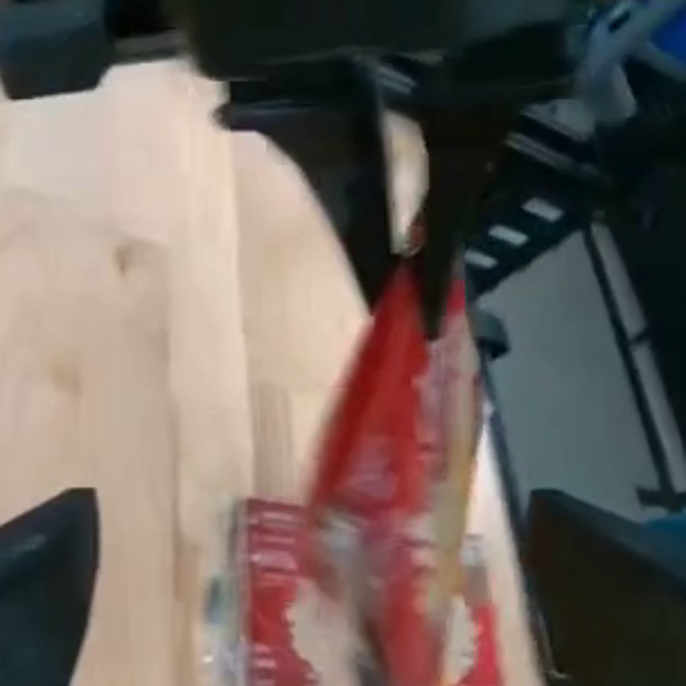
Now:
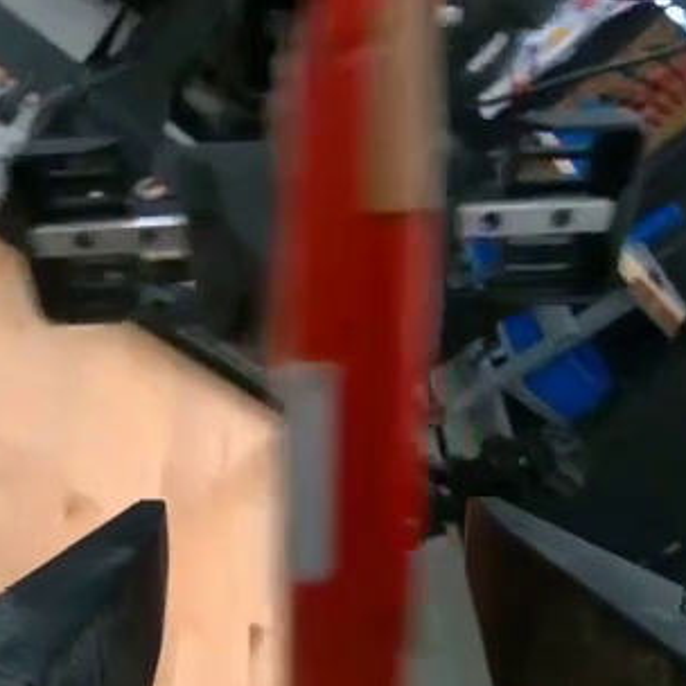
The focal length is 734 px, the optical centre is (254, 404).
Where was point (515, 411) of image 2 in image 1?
[640, 77]
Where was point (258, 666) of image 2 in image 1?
hidden
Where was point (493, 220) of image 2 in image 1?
out of view
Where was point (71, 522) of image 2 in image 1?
[128, 277]
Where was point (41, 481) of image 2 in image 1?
[79, 232]
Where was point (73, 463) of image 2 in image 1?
[116, 203]
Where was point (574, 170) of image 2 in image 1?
moved
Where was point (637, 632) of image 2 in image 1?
on the gripper
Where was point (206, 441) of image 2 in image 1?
hidden
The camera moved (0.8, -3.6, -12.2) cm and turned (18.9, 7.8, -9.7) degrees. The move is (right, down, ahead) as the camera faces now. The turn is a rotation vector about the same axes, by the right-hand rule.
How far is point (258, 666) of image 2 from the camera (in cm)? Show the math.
In image 1: hidden, so can't triangulate
Depth: about 54.9 cm
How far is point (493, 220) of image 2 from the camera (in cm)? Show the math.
In image 1: out of view, so can't triangulate
Depth: about 21.4 cm
